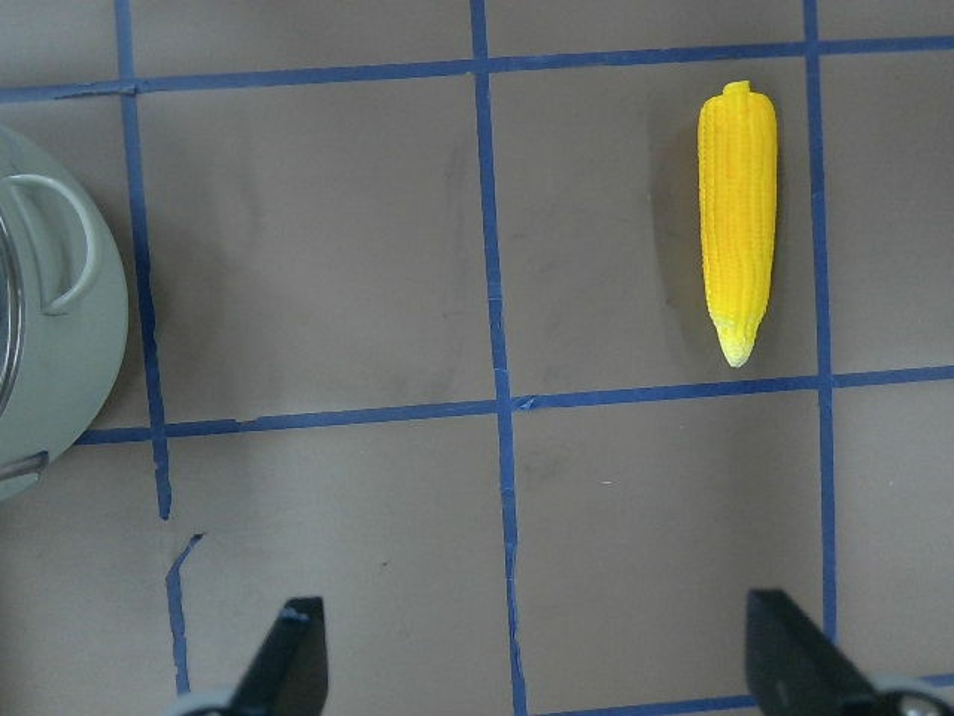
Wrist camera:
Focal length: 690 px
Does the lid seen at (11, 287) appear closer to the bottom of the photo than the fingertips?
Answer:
No
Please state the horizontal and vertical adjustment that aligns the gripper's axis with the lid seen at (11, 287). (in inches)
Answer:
Left by 9.8 inches, up by 2.9 inches
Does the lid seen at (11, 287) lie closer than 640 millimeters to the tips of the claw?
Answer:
Yes
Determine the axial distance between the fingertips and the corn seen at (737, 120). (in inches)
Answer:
12.0 inches
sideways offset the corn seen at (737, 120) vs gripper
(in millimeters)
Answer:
Right by 150 millimeters
